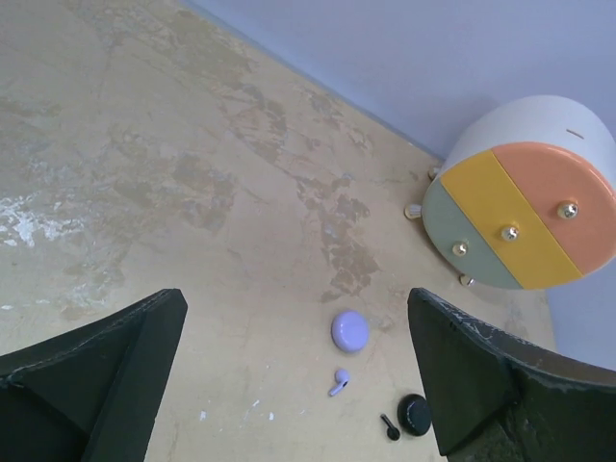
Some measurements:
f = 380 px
How far ahead of the fingertips is the earbud, measured along the gripper's pointing direction?
Answer: Roughly 86 millimetres ahead of the tips.
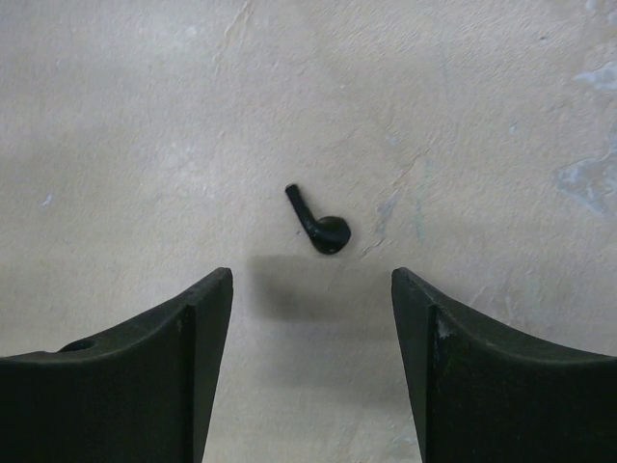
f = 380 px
How far ahead of the fingertips is the black earbud, measured along the gripper's pointing direction?
Answer: Roughly 13 millimetres ahead of the tips.
